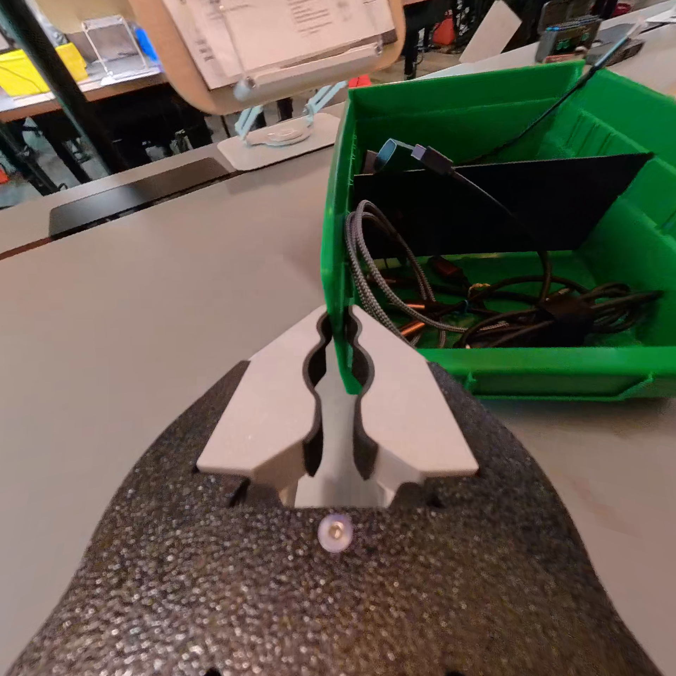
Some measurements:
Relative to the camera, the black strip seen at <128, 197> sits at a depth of 42.3 cm.
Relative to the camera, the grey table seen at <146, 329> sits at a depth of 25.0 cm.
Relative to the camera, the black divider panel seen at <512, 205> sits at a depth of 20.7 cm.
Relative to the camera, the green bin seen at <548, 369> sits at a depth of 12.6 cm.
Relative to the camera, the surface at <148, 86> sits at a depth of 113.8 cm.
